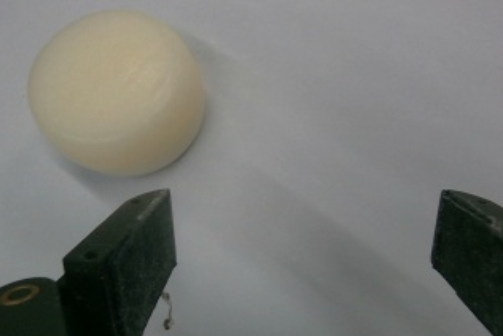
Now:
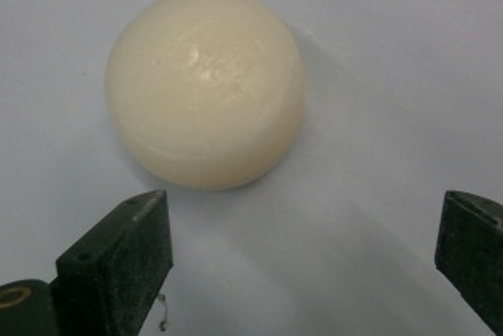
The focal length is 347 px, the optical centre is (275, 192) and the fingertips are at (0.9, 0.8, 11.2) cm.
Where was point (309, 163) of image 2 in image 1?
[220, 147]
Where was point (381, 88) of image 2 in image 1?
[275, 79]
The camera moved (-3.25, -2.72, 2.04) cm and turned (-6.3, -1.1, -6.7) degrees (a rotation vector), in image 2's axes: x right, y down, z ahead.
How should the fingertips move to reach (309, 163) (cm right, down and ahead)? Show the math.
In image 1: (220, 147)
Lens distortion: small
Corrected for the turn = (220, 147) rotated by (6.3, 1.1, 6.7) degrees = (234, 102)
Disparity in x = 234 - 309 = -75 px
Pixels from centre = 234 - 275 = -41 px
Depth = (focal length · move right - pixels from centre · move ahead) / disparity = (347 · (-3.25) - (-41) · 2.04) / (-75) = (-1127.75 - (-83.64)) / (-75) = -1044.11 / (-75) = 13.9 cm
Right of the camera = (x - centre x) · depth / focal length = (309 - 275) · 13.9 / 347 = 1.4 cm
Down from the camera = (y - centre y) · depth / focal length = (163 - 192) · 13.9 / 347 = -1.2 cm
Offset = (right, down, depth) - fingertips = (1.4, -1.2, 13.9) - (0.9, 0.8, 11.2) = (0.5, -2.0, 2.7) cm
Between the fingers? no
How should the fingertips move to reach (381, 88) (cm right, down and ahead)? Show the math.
In image 1: (275, 79)
Lens distortion: small
Corrected for the turn = (275, 79) rotated by (6.3, 1.1, 6.7) degrees = (298, 36)
Disparity in x = 298 - 381 = -83 px
Pixels from centre = 298 - 275 = 23 px
Depth = (focal length · move right - pixels from centre · move ahead) / disparity = (347 · (-3.25) - 23 · 2.04) / (-83) = (-1127.75 - 46.92) / (-83) = -1174.67 / (-83) = 14.2 cm
Right of the camera = (x - centre x) · depth / focal length = (381 - 275) · 14.2 / 347 = 4.3 cm
Down from the camera = (y - centre y) · depth / focal length = (88 - 192) · 14.2 / 347 = -4.3 cm
Offset = (right, down, depth) - fingertips = (4.3, -4.3, 14.2) - (0.9, 0.8, 11.2) = (3.4, -5.1, 3.0) cm
Between the fingers? no
